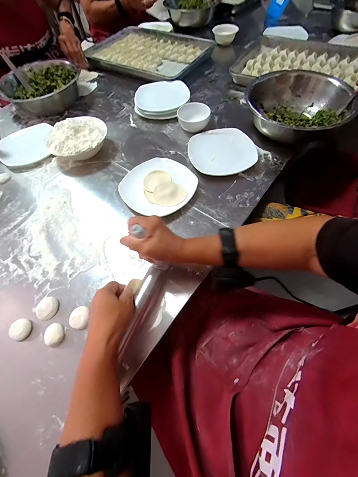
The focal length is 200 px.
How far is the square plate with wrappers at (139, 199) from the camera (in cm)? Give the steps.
Endpoints: (117, 187), (197, 187)
Physical size: about 20.3 cm
Size in pixels = 197 - 117 = 80 px
Depth = focal length * physical size / size in pixels = 200 * 20.3 / 80 = 50.8 cm
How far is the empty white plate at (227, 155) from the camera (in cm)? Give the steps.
Endpoints: (187, 151), (257, 151)
Physical size: about 19.9 cm
Size in pixels = 257 - 187 = 70 px
Depth = focal length * physical size / size in pixels = 200 * 19.9 / 70 = 56.9 cm
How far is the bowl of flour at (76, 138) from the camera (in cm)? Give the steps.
Endpoints: (47, 138), (105, 138)
Physical size: about 16.6 cm
Size in pixels = 105 - 47 = 58 px
Depth = focal length * physical size / size in pixels = 200 * 16.6 / 58 = 57.2 cm
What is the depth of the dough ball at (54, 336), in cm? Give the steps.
Endpoints: (54, 323), (54, 347)
Physical size: about 4.4 cm
Size in pixels = 347 - 323 = 24 px
Depth = focal length * physical size / size in pixels = 200 * 4.4 / 24 = 36.7 cm
